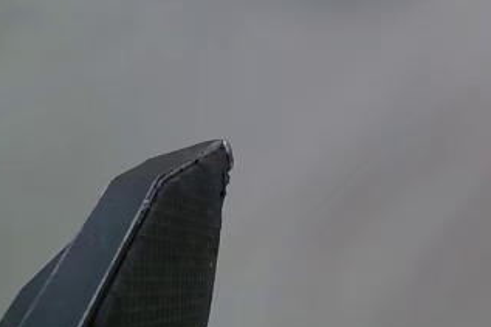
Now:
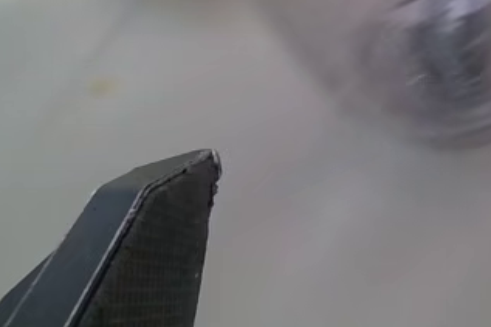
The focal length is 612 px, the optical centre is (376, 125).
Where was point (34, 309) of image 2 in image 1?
on the gripper
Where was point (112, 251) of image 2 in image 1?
on the gripper
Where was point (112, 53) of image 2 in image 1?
out of view
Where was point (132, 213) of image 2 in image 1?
on the gripper
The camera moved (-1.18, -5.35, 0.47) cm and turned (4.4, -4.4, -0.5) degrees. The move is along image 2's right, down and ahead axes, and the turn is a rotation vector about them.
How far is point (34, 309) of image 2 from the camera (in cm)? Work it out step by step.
Match in image 1: it moves with the camera, so can't triangulate
Depth ≈ 5.8 cm
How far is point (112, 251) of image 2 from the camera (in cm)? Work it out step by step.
Match in image 1: it moves with the camera, so can't triangulate
Depth ≈ 6.4 cm
